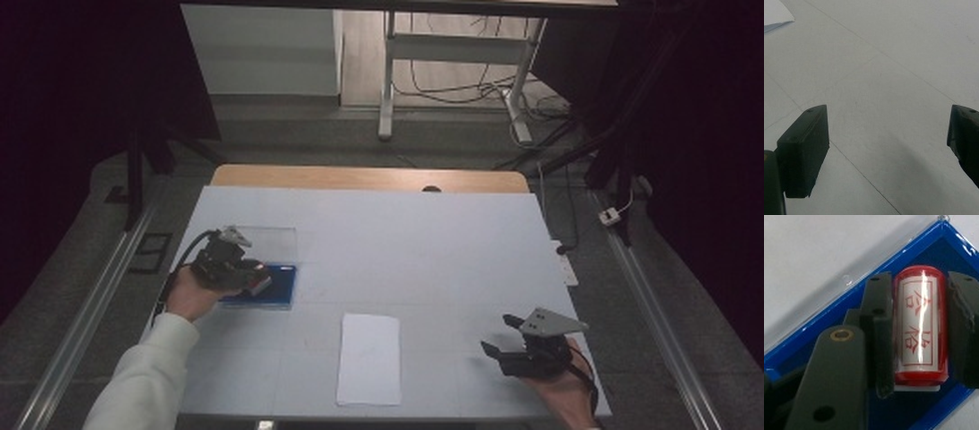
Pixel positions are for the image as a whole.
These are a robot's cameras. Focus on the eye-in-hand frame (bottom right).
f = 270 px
closest to lens, the point at (814, 428) or the point at (825, 239)	The point at (814, 428).
distant one of the point at (910, 403), the point at (917, 360)	The point at (910, 403).
camera depth of the point at (844, 341)	3.1 inches.
Distance (the point at (917, 360), the point at (877, 354))	0.7 inches.
